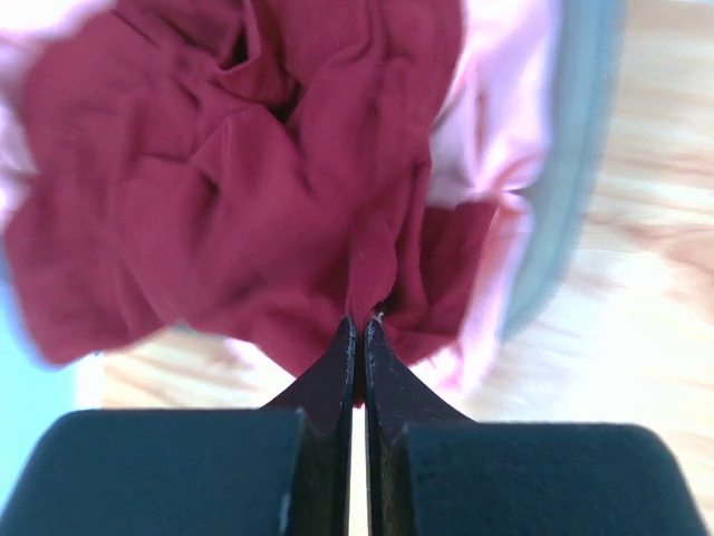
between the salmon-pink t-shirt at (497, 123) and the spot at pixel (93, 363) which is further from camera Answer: Of the two, the salmon-pink t-shirt at (497, 123) and the spot at pixel (93, 363), the farther is the spot at pixel (93, 363).
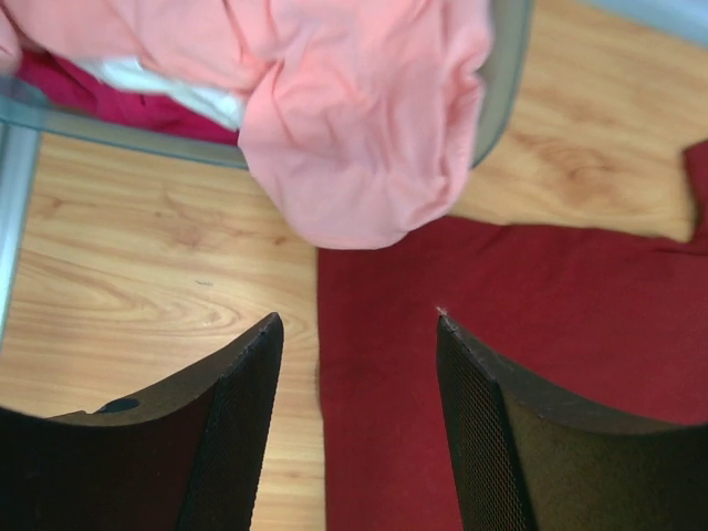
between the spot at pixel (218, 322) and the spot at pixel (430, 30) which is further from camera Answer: Of the two, the spot at pixel (218, 322) and the spot at pixel (430, 30), the farther is the spot at pixel (218, 322).
